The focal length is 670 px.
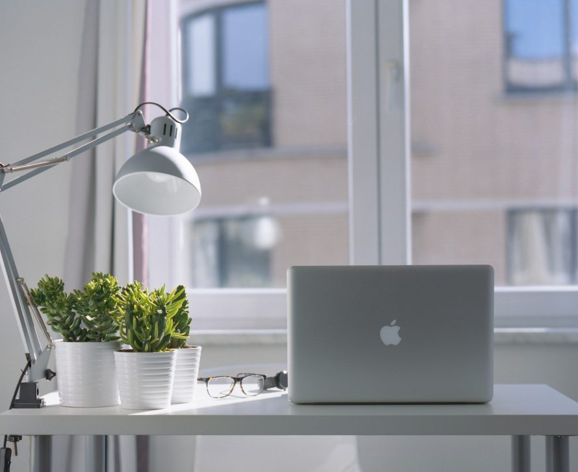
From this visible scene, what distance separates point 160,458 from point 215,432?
1157 mm

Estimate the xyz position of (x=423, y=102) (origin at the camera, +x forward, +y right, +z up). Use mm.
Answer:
(2266, 455, 451)

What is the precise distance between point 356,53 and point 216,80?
0.49m

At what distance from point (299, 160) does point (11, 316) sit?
108 cm

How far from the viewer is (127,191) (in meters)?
1.32

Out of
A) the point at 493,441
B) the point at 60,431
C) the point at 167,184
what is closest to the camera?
the point at 60,431

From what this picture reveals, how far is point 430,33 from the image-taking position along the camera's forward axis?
226 cm

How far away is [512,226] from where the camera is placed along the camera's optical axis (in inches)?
88.6

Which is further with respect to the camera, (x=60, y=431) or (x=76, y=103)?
(x=76, y=103)

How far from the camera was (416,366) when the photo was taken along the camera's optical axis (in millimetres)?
1136

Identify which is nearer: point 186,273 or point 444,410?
point 444,410

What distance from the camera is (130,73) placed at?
83.8 inches

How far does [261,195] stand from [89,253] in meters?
0.59

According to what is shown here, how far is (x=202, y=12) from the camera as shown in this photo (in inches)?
91.8

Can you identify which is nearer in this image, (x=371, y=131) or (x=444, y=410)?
(x=444, y=410)

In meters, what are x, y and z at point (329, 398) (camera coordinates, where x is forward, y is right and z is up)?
(1.15, 0.07, -0.28)

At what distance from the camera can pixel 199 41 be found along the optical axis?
2.33m

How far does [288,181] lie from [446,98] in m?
0.60

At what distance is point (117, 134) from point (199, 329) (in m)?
1.05

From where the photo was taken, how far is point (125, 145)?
6.94 feet

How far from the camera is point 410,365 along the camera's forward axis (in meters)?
1.14

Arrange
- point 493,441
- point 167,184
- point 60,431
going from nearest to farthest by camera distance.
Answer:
point 60,431, point 167,184, point 493,441

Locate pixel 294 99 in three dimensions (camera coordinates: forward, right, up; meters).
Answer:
(2.30, 0.02, 0.46)
